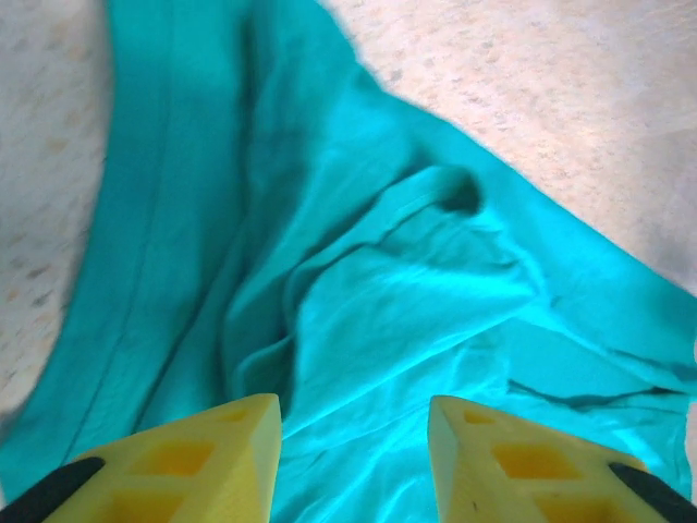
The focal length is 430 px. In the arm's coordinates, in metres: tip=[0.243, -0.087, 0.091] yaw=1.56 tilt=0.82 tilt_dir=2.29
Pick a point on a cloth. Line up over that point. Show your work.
Cloth: at (303, 240)
Going straight down, the gripper lands at: (238, 368)
Gap right in the picture ≈ 0.025 m
Gap up in the picture ≈ 0.044 m
Picture right, in the arm's axes = (cos(yaw), sin(yaw)) = (cos(1.56), sin(1.56)) = (0.011, 1.000)
Picture up, in the arm's axes = (-sin(yaw), cos(yaw)) = (-1.000, 0.011)
Move = gap right × picture right + gap up × picture up = 0.025 × (0.011, 1.000) + 0.044 × (-1.000, 0.011) = (-0.044, 0.025) m
Goal = tip + move = (0.243, -0.087) + (-0.044, 0.025) = (0.199, -0.062) m
Distance to move = √((-0.044)² + 0.025²) = 0.051 m
Lined up to begin with (within 0.02 m)? 0.051 ≥ 0.02, so no
